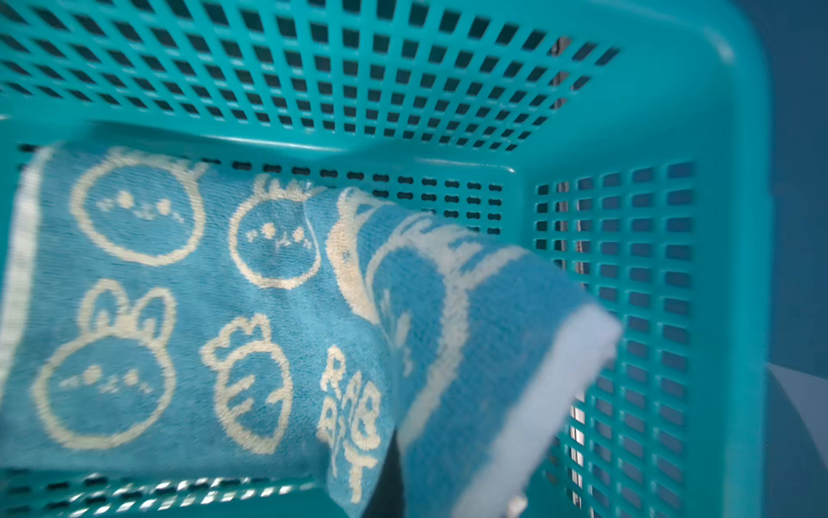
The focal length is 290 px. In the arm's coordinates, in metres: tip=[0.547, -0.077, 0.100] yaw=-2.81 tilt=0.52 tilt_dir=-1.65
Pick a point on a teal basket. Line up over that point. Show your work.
Teal basket: pixel (567, 123)
Spot straight below the gripper: (386, 348)
Gap right in the image ≈ 0.086 m
Gap up in the image ≈ 0.107 m
Image right, in the arm's axes = (cos(yaw), sin(yaw)) = (cos(-2.81), sin(-2.81)) = (-0.946, -0.326)
Image up, in the arm's axes = (-sin(yaw), cos(yaw)) = (0.326, -0.946)
Move = gap right * image right + gap up * image up = 0.086 * (-0.946, -0.326) + 0.107 * (0.326, -0.946) = (-0.046, -0.129) m
New position = tip + move = (0.547, -0.077) + (-0.046, -0.129) = (0.501, -0.206) m
Length of the move = sqrt((-0.046)^2 + (-0.129)^2) = 0.137 m
Lined up before moving (within 0.02 m)? 0.137 >= 0.02, so no
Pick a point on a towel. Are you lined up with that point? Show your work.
Towel: pixel (239, 322)
Spot straight below the gripper: (386, 348)
Gap right in the image ≈ -0.068 m
Gap up in the image ≈ 0.016 m
Image right, in the arm's axes = (cos(yaw), sin(yaw)) = (cos(-2.81), sin(-2.81)) = (-0.946, -0.326)
Image up, in the arm's axes = (-sin(yaw), cos(yaw)) = (0.326, -0.946)
Move = gap right * image right + gap up * image up = -0.068 * (-0.946, -0.326) + 0.016 * (0.326, -0.946) = (0.070, 0.007) m
New position = tip + move = (0.547, -0.077) + (0.070, 0.007) = (0.617, -0.070) m
Length of the move = sqrt(0.070^2 + 0.007^2) = 0.070 m
Lined up (within 0.02 m)? 0.070 >= 0.02, so no
